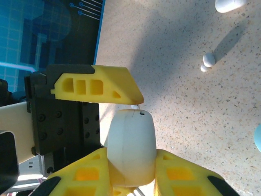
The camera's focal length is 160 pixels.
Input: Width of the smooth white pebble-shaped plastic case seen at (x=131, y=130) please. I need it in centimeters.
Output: A grasp on the smooth white pebble-shaped plastic case seen at (x=131, y=130) requires a jaw opening of about 2.5 centimeters.
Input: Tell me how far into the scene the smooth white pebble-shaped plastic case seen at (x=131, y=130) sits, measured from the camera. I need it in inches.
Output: The smooth white pebble-shaped plastic case seen at (x=131, y=130) has a depth from the camera of 3.2 inches.
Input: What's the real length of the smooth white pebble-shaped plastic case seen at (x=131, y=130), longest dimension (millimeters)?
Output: The real-world length of the smooth white pebble-shaped plastic case seen at (x=131, y=130) comes to approximately 41 millimeters.
